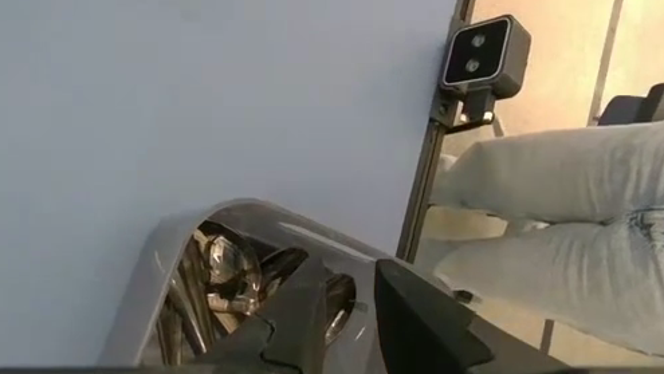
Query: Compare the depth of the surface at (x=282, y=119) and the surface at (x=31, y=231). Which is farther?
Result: The surface at (x=282, y=119)
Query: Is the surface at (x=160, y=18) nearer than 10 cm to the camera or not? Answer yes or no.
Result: No
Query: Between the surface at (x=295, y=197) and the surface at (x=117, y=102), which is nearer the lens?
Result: The surface at (x=117, y=102)
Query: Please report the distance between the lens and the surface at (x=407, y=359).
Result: 7.7 cm
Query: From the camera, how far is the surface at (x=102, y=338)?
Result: 19.7 cm
